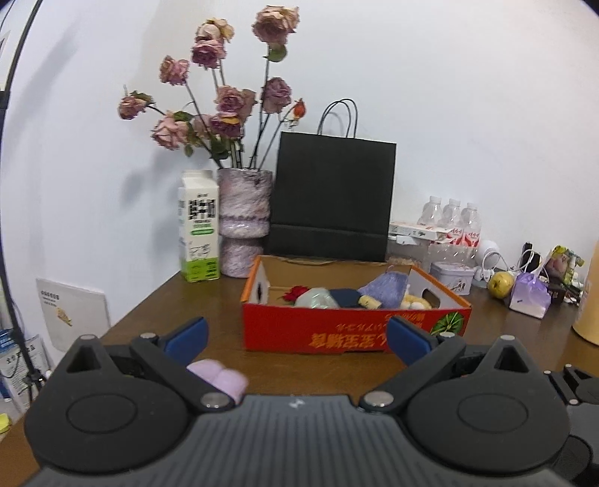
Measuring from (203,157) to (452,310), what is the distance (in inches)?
26.11

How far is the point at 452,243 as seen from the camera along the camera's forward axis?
0.664m

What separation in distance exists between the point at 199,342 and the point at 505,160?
0.924 m

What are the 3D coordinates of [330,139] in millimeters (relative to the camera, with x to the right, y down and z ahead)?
(68, -236, 564)

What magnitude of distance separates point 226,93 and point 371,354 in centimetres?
49.2

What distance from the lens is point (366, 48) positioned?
59.9cm

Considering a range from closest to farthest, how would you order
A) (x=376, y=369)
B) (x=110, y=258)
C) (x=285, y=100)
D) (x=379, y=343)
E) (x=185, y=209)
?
(x=376, y=369), (x=379, y=343), (x=285, y=100), (x=185, y=209), (x=110, y=258)

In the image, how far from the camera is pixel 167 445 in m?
0.040

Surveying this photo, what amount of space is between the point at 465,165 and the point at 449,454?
821 mm

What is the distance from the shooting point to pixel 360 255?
0.608 meters

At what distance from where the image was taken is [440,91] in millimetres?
619

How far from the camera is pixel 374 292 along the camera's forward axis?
0.464 metres

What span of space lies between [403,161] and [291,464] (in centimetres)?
74.2

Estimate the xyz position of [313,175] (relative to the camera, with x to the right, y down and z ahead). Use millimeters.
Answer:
(32, -157, 579)

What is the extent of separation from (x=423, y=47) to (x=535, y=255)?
28.07 inches

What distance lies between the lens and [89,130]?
653 mm

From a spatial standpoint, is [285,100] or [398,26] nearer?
[285,100]

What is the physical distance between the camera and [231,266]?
622 mm

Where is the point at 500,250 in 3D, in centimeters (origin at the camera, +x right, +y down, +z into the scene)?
(64.2, 0.3, 71.8)

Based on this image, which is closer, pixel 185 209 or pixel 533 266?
pixel 185 209

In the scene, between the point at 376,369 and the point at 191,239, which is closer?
the point at 376,369

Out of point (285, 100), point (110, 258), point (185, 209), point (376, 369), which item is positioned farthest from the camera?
point (110, 258)

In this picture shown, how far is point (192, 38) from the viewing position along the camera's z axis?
59.3 cm
